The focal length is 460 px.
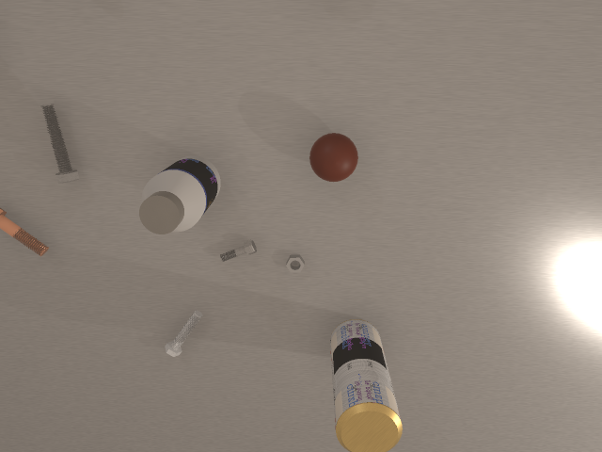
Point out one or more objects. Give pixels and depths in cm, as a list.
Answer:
- ball (333, 157): 38.1 cm
- bottle (179, 195): 34.6 cm
- bolt (240, 250): 44.6 cm
- can (362, 390): 36.9 cm
- nut (293, 267): 45.6 cm

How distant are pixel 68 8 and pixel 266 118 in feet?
0.624

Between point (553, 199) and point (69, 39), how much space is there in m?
0.463

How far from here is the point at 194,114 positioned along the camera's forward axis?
0.414 meters

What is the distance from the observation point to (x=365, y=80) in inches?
15.78

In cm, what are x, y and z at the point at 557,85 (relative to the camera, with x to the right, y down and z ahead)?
(22.4, -12.3, 39.8)

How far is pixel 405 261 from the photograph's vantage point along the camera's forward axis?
456 millimetres

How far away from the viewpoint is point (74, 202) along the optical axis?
1.458ft

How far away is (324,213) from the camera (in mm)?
441

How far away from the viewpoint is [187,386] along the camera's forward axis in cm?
51.2

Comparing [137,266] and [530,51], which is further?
[137,266]

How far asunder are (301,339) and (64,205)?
0.275 m

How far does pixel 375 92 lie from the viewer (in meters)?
0.404

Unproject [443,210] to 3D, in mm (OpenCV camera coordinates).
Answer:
(137, -15, 437)

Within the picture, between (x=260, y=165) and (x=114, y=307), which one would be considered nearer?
(x=260, y=165)

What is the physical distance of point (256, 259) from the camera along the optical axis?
45.9 centimetres

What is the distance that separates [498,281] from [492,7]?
25.4cm

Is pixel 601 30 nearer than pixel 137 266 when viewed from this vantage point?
Yes
